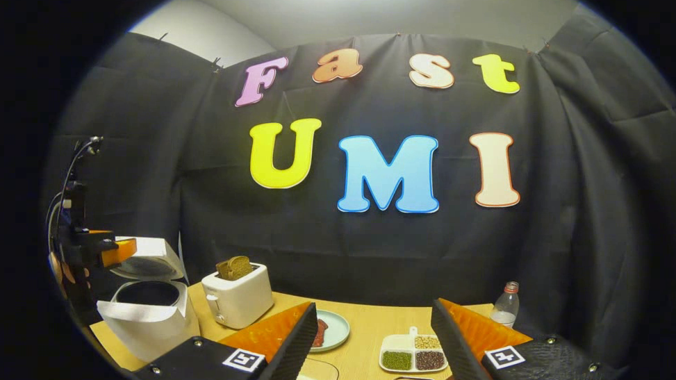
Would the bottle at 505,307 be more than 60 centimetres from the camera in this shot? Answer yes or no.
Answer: No
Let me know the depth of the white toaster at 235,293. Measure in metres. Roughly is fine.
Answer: It's 0.47 metres away.
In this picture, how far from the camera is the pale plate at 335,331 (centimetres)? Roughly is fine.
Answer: The pale plate at 335,331 sits about 47 centimetres away.
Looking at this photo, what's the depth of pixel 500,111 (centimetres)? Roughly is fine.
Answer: Depth: 61 centimetres.
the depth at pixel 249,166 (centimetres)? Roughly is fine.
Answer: I'd say 89 centimetres.
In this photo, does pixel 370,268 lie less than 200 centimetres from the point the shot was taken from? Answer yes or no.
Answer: Yes
